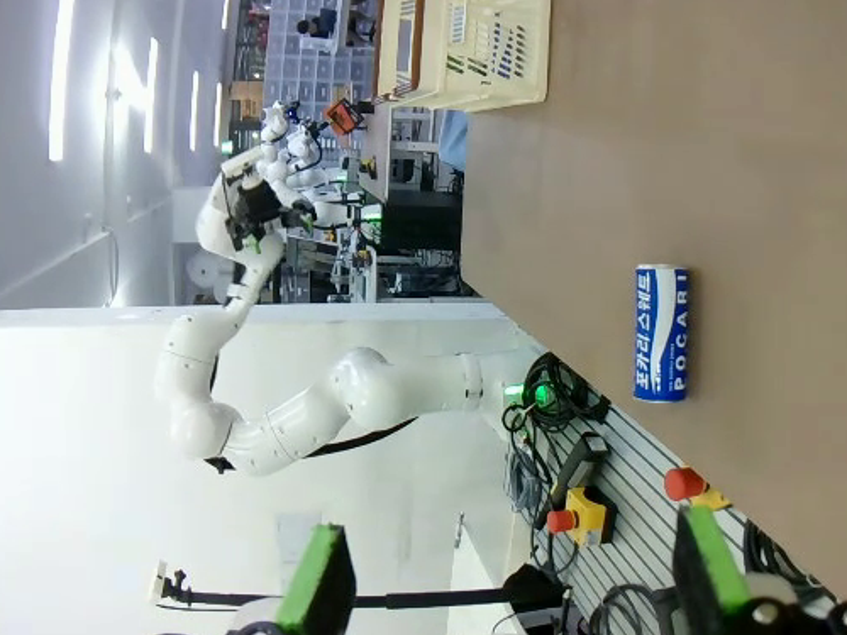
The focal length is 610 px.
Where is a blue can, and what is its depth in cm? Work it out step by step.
Position in the image: (663, 336)
Edges: (659, 402), (664, 267)
Apparent size = sqrt((664 - 659)^2 + (402 - 267)^2) = 135 px
Real size: about 13.0 cm
Depth = focal length * real size / apparent size = 610 * 13.0 / 135 = 58.7 cm
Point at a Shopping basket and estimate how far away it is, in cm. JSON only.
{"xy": [468, 2], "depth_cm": 78.8}
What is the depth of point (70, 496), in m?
1.829
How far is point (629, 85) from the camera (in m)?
0.656
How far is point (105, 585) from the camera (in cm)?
192.9
